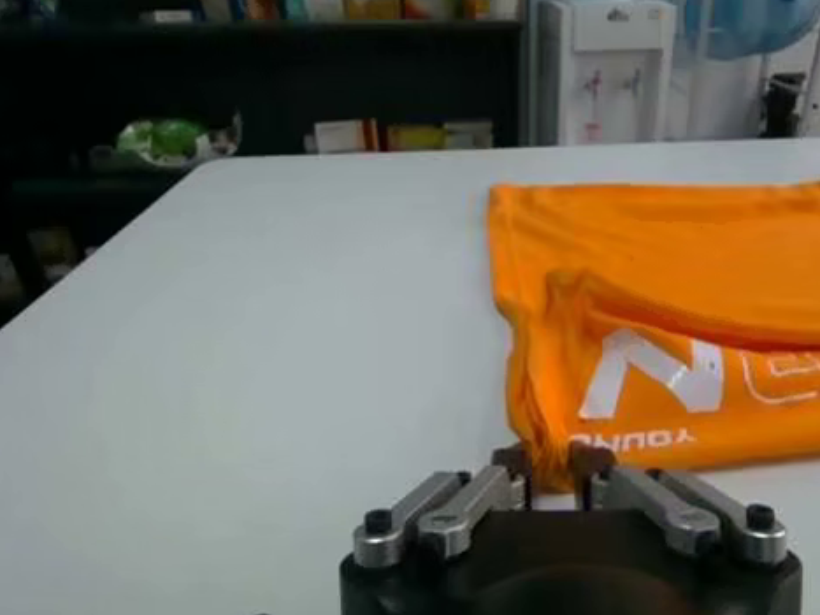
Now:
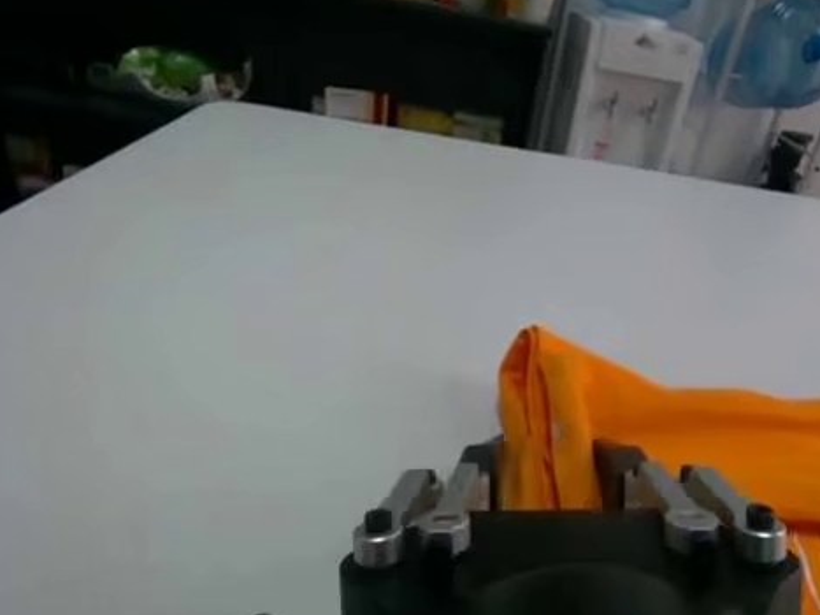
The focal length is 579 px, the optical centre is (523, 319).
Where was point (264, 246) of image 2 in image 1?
[277, 293]
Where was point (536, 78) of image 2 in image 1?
[516, 73]
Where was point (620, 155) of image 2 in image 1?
[613, 133]
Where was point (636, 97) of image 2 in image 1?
[618, 72]
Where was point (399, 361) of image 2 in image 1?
[422, 378]
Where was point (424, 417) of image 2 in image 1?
[454, 428]
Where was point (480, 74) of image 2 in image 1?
[460, 81]
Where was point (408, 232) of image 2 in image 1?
[412, 253]
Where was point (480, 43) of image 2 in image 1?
[454, 50]
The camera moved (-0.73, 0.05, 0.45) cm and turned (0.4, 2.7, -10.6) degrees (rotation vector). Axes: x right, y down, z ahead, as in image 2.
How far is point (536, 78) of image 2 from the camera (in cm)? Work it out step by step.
Match in image 1: (516, 73)
Lens distortion: small
With the camera's turn undone = (516, 73) rotated by (-0.4, -2.7, 10.6) degrees = (534, 78)
Parallax in x = 534 - 536 = -2 px, too small to triangulate
Depth ~ 169.0 cm
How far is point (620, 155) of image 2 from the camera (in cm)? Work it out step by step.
Match in image 1: (613, 133)
Lens distortion: small
With the camera's turn undone = (613, 133) rotated by (-0.4, -2.7, 10.6) degrees = (617, 156)
Parallax in x = 617 - 620 = -3 px, too small to triangulate
Depth ~ 160.7 cm
